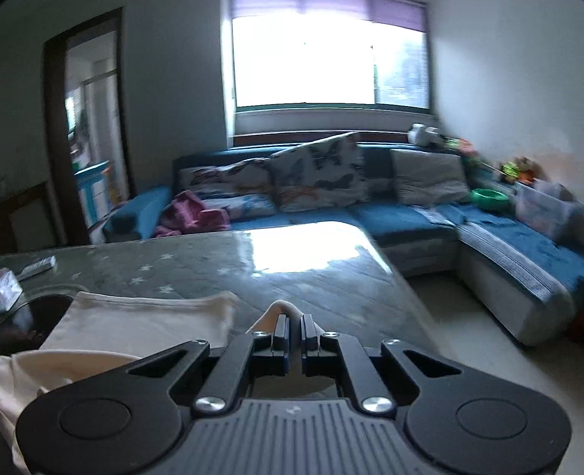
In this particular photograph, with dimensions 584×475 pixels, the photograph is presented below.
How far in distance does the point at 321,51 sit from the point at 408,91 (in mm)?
936

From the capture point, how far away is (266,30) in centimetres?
209.3

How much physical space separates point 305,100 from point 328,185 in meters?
1.383

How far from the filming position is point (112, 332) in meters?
0.229

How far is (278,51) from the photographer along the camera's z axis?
218.7cm

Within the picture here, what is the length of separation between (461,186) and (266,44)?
6.562 ft

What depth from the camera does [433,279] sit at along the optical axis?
1.275m

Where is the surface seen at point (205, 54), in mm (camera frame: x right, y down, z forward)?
(-480, -1038, 1318)

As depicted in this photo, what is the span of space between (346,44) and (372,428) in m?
2.891

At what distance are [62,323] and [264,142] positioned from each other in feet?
5.596

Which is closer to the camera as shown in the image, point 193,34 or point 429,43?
point 193,34

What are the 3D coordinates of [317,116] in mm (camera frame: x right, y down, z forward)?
(194, -942, 2082)

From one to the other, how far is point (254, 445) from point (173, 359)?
1.74 inches

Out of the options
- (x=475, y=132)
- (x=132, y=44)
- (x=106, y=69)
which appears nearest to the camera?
(x=132, y=44)

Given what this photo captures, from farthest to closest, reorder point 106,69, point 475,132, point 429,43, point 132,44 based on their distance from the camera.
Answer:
point 429,43
point 475,132
point 106,69
point 132,44

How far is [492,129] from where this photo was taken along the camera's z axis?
5.499 ft

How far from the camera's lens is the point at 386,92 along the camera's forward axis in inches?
94.82

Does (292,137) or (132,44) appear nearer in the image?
(132,44)

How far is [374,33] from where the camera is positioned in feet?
7.073

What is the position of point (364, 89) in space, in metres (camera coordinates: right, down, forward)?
(0.688, -1.430, 2.427)

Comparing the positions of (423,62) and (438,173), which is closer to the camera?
(438,173)

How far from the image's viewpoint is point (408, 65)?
7.527 feet

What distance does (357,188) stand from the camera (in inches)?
57.63
